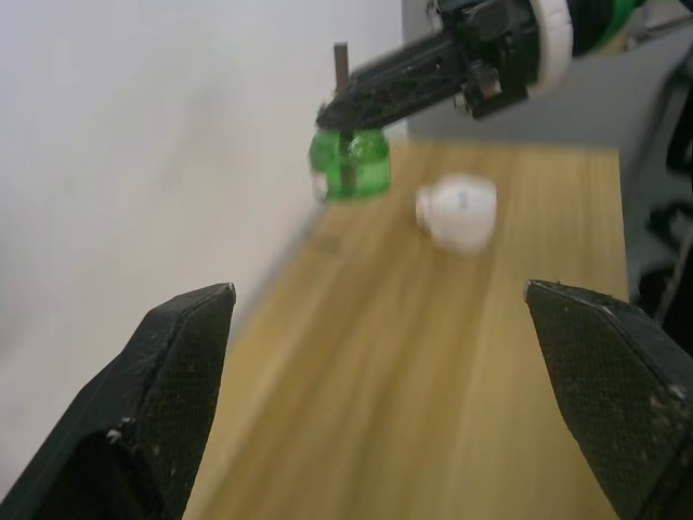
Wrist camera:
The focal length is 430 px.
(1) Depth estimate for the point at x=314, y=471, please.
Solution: The point at x=314, y=471 appears at a camera distance of 0.277 m.
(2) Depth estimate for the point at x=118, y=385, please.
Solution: The point at x=118, y=385 appears at a camera distance of 0.062 m.
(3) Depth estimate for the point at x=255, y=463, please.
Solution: The point at x=255, y=463 appears at a camera distance of 0.287 m.
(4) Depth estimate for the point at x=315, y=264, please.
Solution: The point at x=315, y=264 appears at a camera distance of 0.426 m.
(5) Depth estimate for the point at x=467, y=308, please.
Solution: The point at x=467, y=308 appears at a camera distance of 0.360 m.
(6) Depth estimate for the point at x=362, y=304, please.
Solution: The point at x=362, y=304 appears at a camera distance of 0.379 m.
